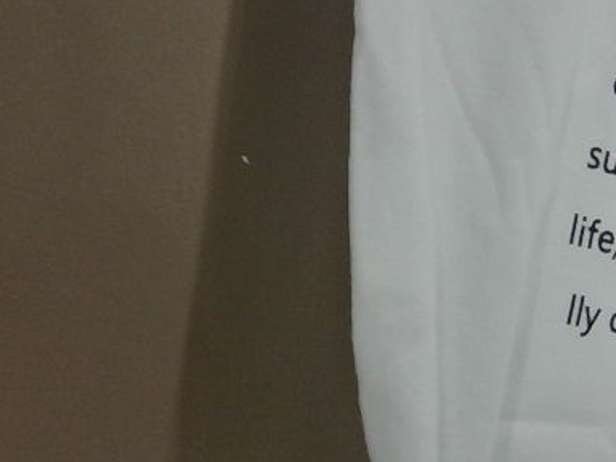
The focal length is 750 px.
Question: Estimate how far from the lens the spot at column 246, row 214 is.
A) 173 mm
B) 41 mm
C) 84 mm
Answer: A

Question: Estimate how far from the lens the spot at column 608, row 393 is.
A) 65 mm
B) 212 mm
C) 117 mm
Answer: B

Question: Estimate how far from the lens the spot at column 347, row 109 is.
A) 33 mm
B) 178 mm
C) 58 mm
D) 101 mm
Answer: B

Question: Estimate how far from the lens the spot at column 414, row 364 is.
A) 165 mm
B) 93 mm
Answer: A

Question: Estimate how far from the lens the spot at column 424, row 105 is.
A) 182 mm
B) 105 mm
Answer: A

